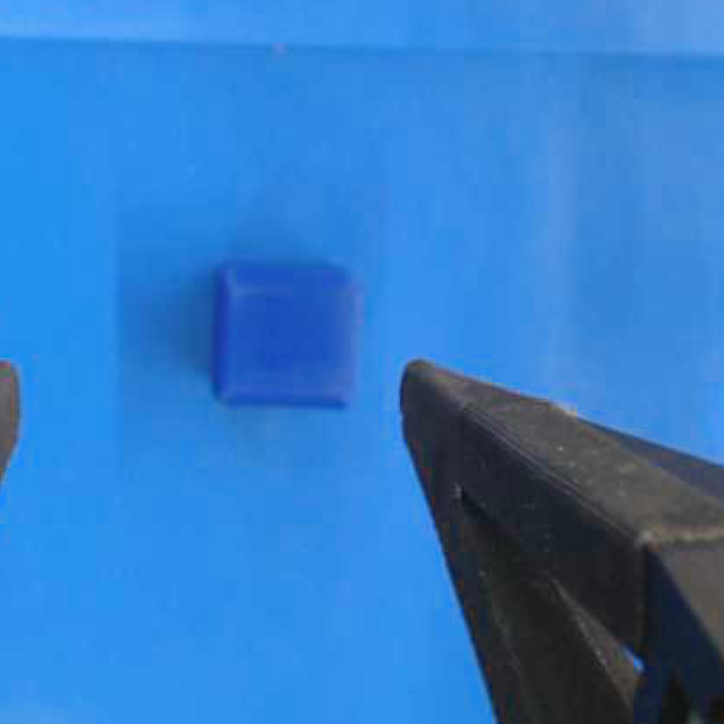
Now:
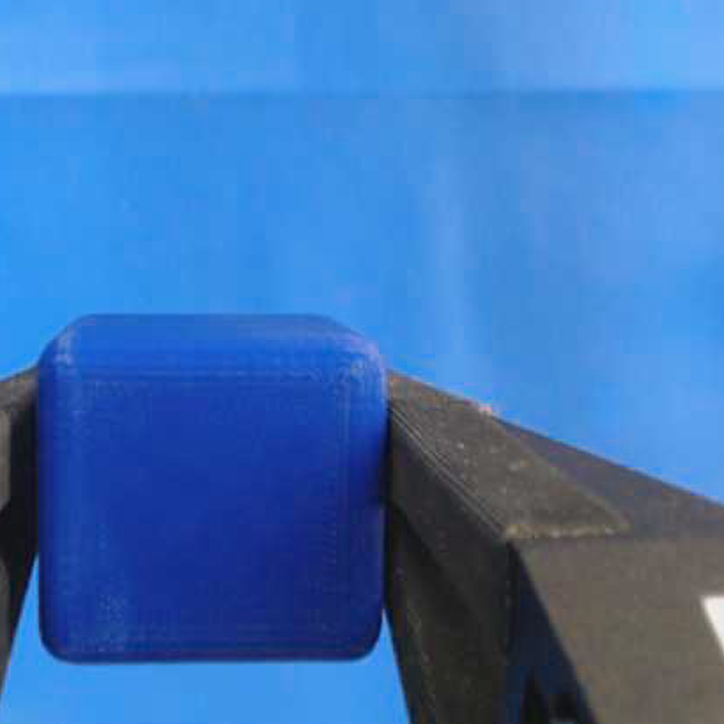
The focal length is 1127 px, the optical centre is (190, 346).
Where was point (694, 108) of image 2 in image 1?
out of view
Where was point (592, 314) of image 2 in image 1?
[705, 315]
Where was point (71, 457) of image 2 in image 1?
moved
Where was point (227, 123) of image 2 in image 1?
[311, 84]
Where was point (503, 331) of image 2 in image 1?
[605, 331]
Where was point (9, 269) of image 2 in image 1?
[59, 243]
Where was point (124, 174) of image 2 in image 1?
[192, 139]
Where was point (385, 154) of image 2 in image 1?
[488, 127]
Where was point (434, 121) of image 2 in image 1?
[547, 90]
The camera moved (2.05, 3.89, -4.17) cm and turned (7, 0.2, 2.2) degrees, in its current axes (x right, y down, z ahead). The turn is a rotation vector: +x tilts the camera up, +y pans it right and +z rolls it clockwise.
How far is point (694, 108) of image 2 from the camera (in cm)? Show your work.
Same point in image 1: out of view, so can't triangulate
Estimated depth ≈ 39.8 cm
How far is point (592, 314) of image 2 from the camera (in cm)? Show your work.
Same point in image 1: (705, 315)
Lens distortion: small
Without the rotation = (705, 315) rotated by (-7, -0.2, -2.2) degrees = (703, 433)
Disparity in y = 433 - 314 = 119 px
Pixels from centre = 433 - 346 = 87 px
Depth = (focal length · move down - pixels from centre · move ahead) / disparity = (1127 · 3.89 - 87 · (-4.17)) / 119 = (4384.03 - (-362.79)) / 119 = 4746.82 / 119 = 39.9 cm
